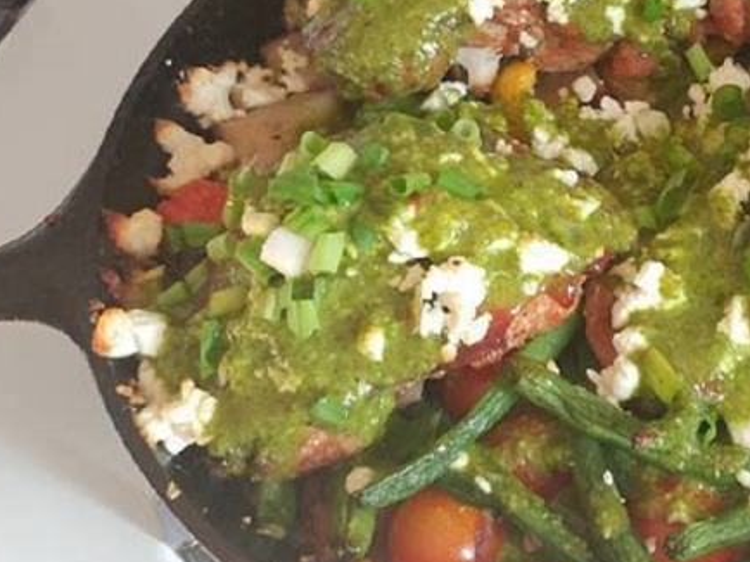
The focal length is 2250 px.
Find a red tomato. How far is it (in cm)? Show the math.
Location: (439, 542)
Edges: (387, 554), (500, 530)
Apparent span = √((500 - 387)² + (554 - 530)²) = 116 px
Real span ≈ 3.2 cm
Depth = focal length · real span / apparent span = 2250 · 3.2 / 116 = 62.1 cm
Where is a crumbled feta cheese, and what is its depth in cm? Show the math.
Location: (453, 303)
Edges: (451, 258), (453, 348)
Apparent span = √((453 - 451)² + (348 - 258)²) = 90 px
Real span ≈ 2.5 cm
Depth = focal length · real span / apparent span = 2250 · 2.5 / 90 = 62.5 cm
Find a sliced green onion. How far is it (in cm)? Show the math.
Location: (211, 348)
Edges: (206, 377), (215, 319)
Apparent span = √((215 - 206)² + (377 - 319)²) = 59 px
Real span ≈ 1.7 cm
Depth = focal length · real span / apparent span = 2250 · 1.7 / 59 = 64.8 cm
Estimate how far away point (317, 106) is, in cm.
70.6
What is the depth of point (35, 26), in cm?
79.9
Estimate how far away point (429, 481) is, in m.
0.621
